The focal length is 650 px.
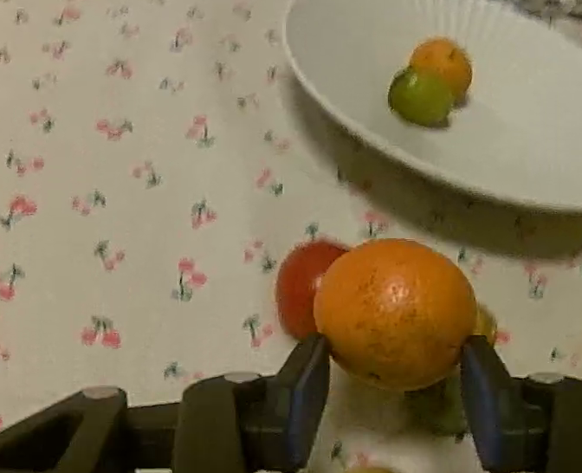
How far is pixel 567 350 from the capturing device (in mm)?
248

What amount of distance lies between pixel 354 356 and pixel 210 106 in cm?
18.5

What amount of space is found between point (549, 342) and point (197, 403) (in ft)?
0.64

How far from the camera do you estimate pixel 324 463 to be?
199 millimetres

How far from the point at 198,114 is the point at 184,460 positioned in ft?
0.77

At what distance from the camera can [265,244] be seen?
0.842ft

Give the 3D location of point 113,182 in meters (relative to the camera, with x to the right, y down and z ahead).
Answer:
(-0.076, -0.022, 0.268)

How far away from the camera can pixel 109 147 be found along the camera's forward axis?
28.2 cm

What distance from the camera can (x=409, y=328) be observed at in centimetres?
14.4

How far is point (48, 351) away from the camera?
0.21 metres

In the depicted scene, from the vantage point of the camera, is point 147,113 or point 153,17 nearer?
point 147,113

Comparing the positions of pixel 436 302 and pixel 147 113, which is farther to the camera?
pixel 147 113

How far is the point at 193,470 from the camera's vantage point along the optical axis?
79 millimetres

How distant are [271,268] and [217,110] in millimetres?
92

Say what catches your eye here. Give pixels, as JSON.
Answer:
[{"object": "tomato", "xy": [301, 295]}]

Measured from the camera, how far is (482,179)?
0.962 feet

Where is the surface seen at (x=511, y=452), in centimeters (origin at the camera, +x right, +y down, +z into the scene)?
(3.6, 3.8, 10.1)

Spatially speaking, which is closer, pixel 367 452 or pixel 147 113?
pixel 367 452
